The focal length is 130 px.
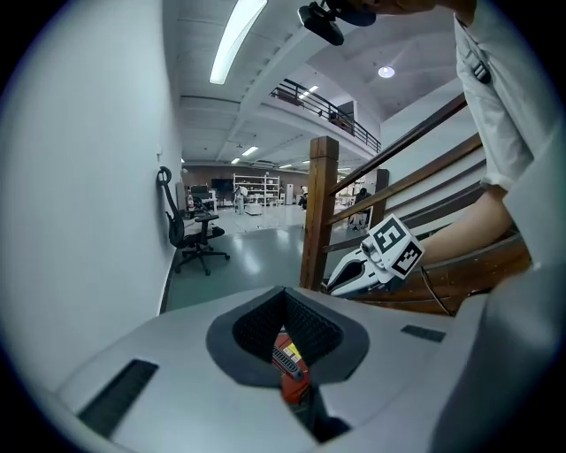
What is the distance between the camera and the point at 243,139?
3.815 meters

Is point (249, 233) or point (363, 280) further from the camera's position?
point (249, 233)

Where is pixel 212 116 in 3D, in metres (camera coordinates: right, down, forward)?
(-1.603, -2.479, 2.376)

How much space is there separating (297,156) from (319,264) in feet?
16.285

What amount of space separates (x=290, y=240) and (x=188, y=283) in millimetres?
1803

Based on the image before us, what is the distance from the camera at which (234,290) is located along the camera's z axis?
1.154 m

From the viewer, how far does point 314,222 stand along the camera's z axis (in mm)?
971

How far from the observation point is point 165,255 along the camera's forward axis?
1.149 meters

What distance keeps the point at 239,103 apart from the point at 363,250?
3104 millimetres

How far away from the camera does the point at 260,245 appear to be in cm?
224.3

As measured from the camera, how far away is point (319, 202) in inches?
35.67

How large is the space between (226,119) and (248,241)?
2940 mm

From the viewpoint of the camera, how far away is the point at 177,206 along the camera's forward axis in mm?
1991

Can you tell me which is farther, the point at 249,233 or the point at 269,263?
the point at 249,233

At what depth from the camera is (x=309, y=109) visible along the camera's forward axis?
113.50 inches

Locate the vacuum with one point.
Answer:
(286,372)

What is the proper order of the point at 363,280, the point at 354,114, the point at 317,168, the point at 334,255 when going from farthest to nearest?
the point at 354,114 → the point at 334,255 → the point at 317,168 → the point at 363,280

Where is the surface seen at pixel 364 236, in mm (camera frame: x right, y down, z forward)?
(485, 76, 713)
